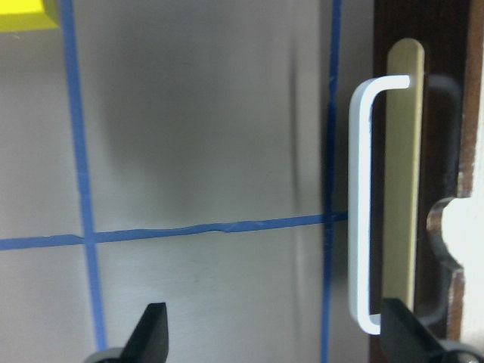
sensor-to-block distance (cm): 25
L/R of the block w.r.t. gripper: left
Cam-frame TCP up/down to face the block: up
